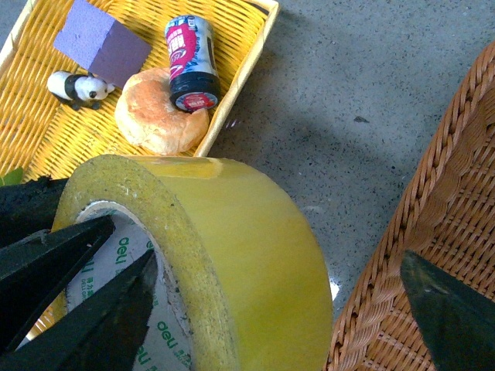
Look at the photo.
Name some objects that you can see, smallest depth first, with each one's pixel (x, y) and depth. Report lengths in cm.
- brown wicker basket: [445, 214], 23.6 cm
- small beverage can: [194, 79], 27.4 cm
- bread bun: [145, 113], 29.1 cm
- purple cube: [91, 37], 30.3 cm
- panda figurine: [76, 91], 33.6 cm
- green leaf: [15, 177], 39.7 cm
- yellow woven basket: [39, 134], 39.9 cm

